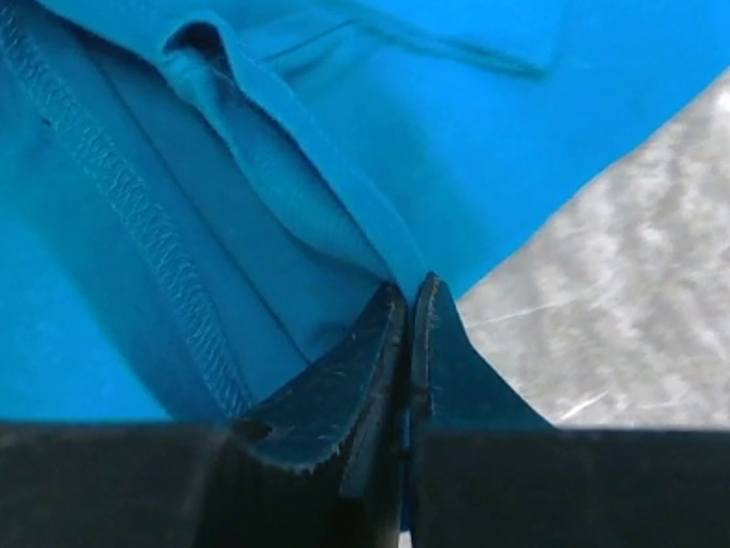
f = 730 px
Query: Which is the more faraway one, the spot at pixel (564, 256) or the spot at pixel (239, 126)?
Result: The spot at pixel (564, 256)
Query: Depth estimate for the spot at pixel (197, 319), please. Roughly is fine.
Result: 17 centimetres
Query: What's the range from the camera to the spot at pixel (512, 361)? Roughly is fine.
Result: 23 centimetres
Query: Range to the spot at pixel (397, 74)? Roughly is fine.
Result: 19 centimetres
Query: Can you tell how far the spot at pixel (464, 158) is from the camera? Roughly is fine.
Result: 20 centimetres
